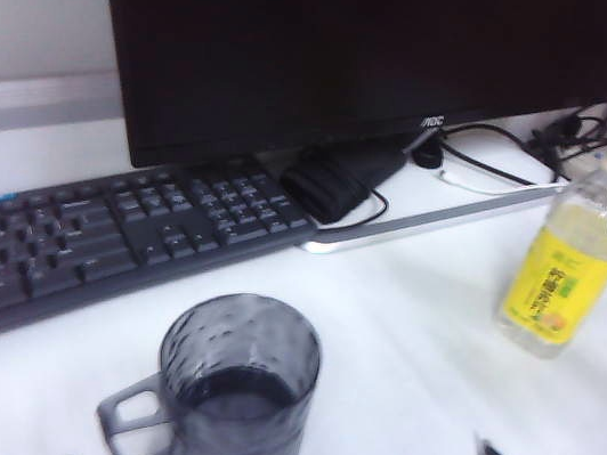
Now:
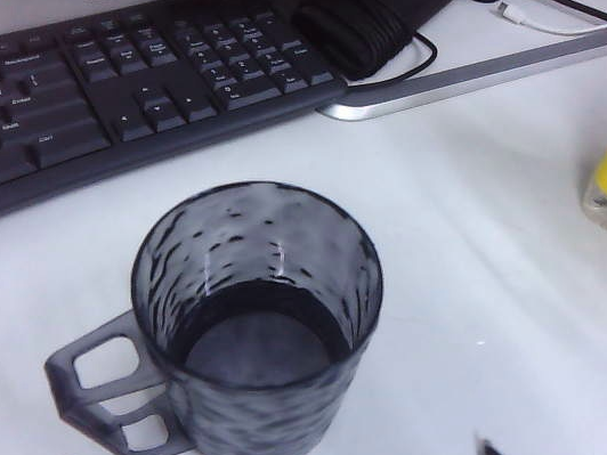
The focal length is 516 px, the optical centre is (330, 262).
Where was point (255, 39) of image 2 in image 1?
[251, 194]
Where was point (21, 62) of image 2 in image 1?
[75, 205]
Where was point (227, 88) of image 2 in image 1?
[228, 228]
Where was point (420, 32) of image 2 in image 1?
[376, 190]
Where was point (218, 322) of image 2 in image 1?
[208, 398]
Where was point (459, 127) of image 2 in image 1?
[403, 261]
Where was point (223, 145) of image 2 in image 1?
[220, 269]
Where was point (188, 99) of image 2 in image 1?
[199, 236]
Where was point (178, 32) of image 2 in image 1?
[194, 187]
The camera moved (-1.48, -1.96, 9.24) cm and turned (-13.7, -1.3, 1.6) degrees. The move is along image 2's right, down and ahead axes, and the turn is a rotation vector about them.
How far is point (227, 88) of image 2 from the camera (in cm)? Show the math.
In image 1: (228, 228)
Lens distortion: small
Corrected for the turn = (228, 228) rotated by (13.7, 1.3, -1.6) degrees = (233, 103)
Parallax in y = 103 - 88 = 15 px
Pixels from centre = 103 - 262 = -159 px
Depth = (focal length * move down - pixels from centre * move ahead) / parallax = (516 * (-1.96) - (-159) * 9.24) / 15 = (-1011.36 - (-1469.16)) / 15 = 457.8 / 15 = 30.5 cm
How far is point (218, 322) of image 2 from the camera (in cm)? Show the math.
In image 1: (208, 398)
Lens distortion: small
Corrected for the turn = (208, 398) rotated by (13.7, 1.3, -1.6) degrees = (226, 274)
Parallax in y = 274 - 322 = -48 px
Pixels from centre = 274 - 262 = 12 px
Depth = (focal length * move down - pixels from centre * move ahead) / parallax = (516 * (-1.96) - 12 * 9.24) / (-48) = (-1011.36 - 110.88) / (-48) = -1122.24 / (-48) = 23.4 cm
